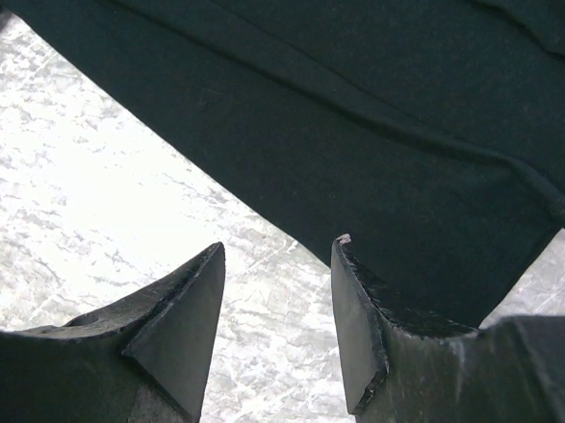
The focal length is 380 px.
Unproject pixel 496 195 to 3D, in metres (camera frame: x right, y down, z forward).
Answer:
(0.136, -0.010, 0.236)

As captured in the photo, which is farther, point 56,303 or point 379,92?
point 56,303

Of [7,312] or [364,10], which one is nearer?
[364,10]

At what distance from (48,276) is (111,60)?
17.3 centimetres

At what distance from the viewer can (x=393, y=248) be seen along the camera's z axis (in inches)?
9.75

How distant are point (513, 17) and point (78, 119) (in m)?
0.311

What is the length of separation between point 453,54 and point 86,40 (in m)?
0.264

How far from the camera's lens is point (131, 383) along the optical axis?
6.6 centimetres

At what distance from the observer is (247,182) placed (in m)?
0.265

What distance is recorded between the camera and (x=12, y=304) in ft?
0.986

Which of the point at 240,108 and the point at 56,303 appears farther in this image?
the point at 56,303

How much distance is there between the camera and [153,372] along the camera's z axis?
2.96 inches

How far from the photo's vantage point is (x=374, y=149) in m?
0.249

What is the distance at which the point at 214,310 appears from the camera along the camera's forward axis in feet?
0.428

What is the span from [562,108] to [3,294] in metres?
0.423

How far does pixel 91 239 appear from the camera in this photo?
0.945 feet

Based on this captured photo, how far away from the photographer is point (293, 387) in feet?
0.859

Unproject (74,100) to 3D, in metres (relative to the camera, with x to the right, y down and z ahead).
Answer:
(-0.160, -0.085, 0.290)

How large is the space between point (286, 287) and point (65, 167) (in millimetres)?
192

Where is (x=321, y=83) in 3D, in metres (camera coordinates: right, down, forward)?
(0.026, -0.087, 0.255)

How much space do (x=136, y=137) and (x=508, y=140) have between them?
0.842 feet
